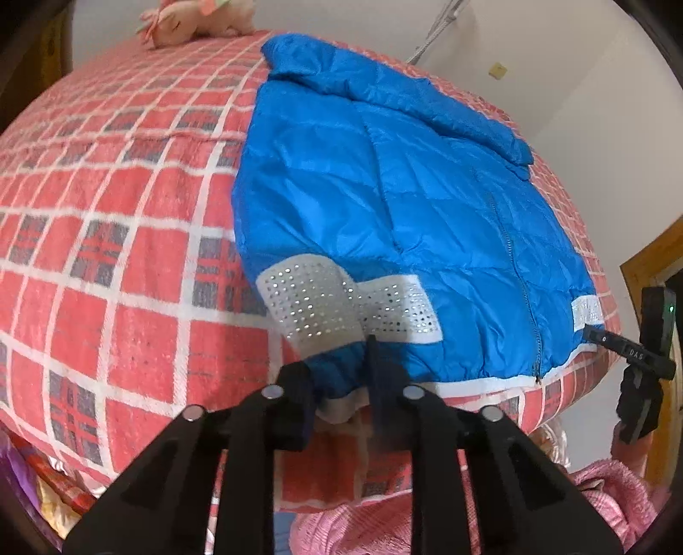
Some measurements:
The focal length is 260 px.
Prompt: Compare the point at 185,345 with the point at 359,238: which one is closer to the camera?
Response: I'd say the point at 185,345.

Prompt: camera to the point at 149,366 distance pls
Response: 9.1 centimetres or so.

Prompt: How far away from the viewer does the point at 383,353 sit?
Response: Roughly 11.1 centimetres from the viewpoint.

